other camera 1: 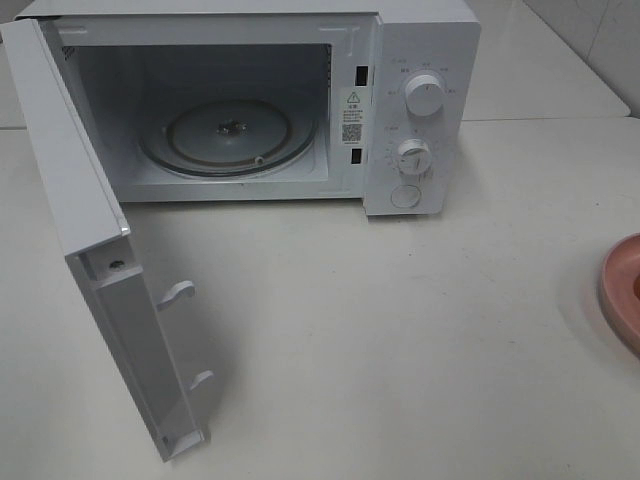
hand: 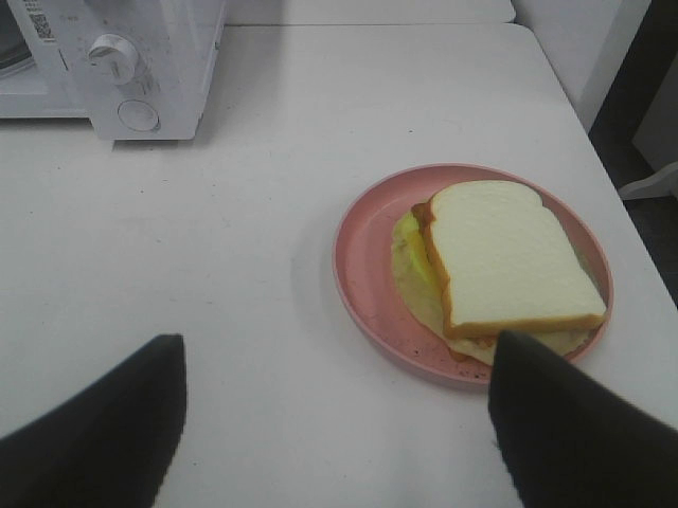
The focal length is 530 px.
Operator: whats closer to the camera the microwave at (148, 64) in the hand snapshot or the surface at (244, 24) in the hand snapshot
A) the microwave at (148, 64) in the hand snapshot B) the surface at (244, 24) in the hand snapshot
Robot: A) the microwave at (148, 64) in the hand snapshot
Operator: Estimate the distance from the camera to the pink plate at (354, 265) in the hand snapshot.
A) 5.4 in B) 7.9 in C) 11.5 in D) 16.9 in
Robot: D) 16.9 in
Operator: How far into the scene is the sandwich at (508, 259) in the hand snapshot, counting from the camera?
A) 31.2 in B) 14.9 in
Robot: B) 14.9 in
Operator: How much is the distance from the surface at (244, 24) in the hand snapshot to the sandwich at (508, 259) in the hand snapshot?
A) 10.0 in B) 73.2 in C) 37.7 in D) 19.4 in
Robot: D) 19.4 in
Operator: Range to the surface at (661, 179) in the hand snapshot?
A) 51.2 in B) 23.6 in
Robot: A) 51.2 in
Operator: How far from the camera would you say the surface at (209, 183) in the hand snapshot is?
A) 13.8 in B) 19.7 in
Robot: B) 19.7 in
